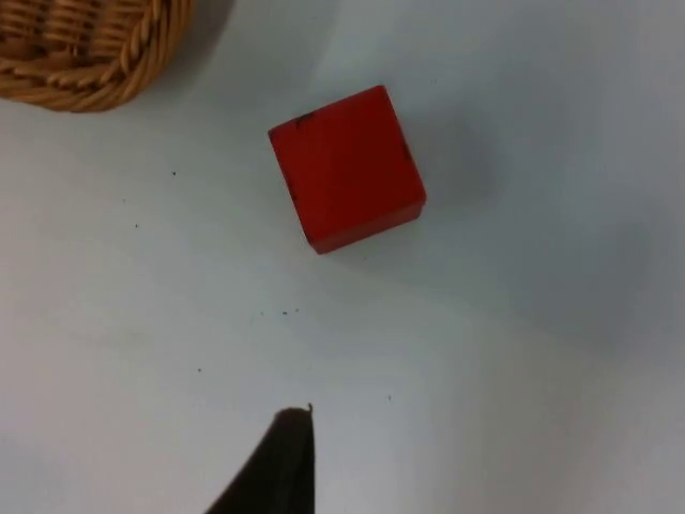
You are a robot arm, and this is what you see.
> Please tell me the depth of the white table at 514,353 as seen from the camera. I need it in cm. Format: JSON
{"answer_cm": 28.8}
> Which of point 102,186 and the red cube at 347,168 is the camera farther from? Format: JSON
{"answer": "point 102,186"}
> Looking at this photo, what's the depth of point 215,487? I need it in cm. Format: JSON
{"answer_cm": 28.9}
> For this image, determine the depth of point 477,272. I need it in cm. Format: JSON
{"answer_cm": 29.2}
